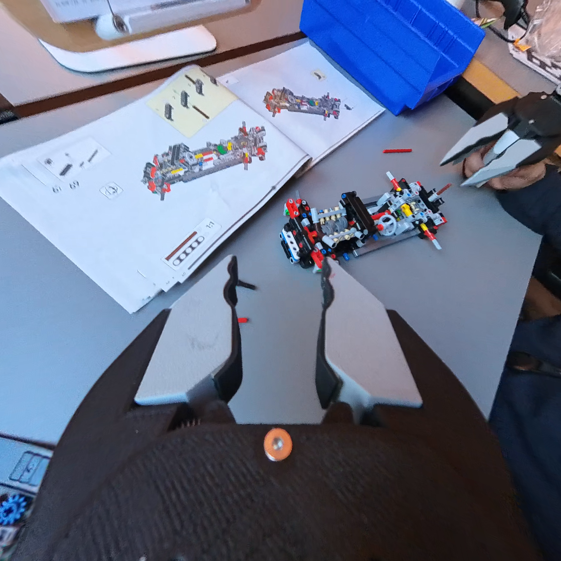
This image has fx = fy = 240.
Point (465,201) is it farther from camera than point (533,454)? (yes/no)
Yes.
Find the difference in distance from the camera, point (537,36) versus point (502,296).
193 mm.
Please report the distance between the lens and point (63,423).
169 mm.
